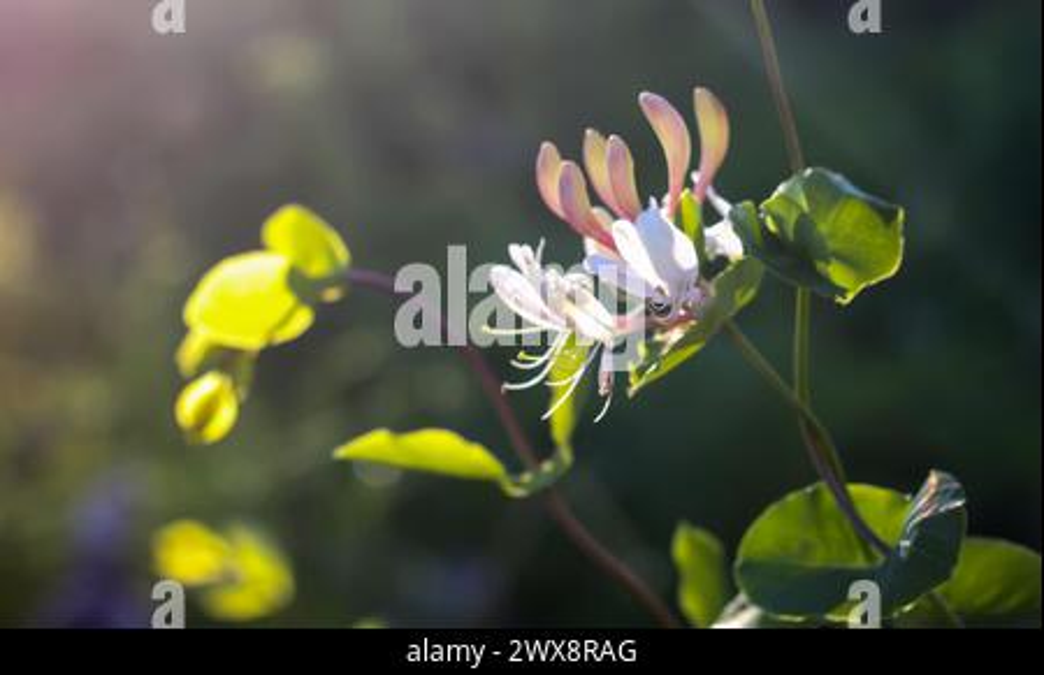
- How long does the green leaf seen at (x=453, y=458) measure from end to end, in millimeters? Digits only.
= 43
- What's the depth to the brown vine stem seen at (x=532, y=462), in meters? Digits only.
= 0.41
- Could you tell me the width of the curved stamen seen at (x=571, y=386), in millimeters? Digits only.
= 1
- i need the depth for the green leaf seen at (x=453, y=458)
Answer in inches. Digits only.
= 16
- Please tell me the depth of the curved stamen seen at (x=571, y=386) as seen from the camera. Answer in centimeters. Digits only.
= 37
